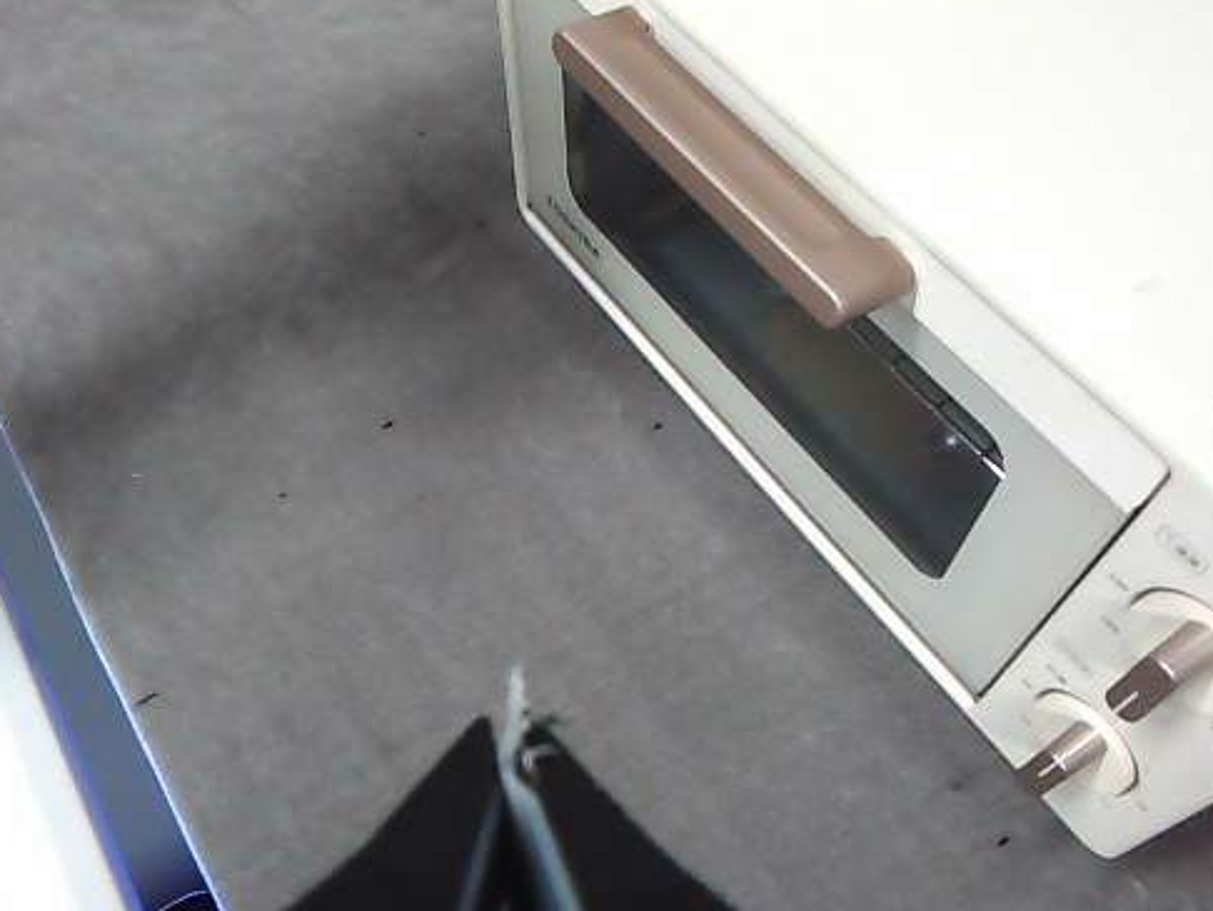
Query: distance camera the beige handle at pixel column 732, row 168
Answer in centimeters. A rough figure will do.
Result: Close to 31 cm.
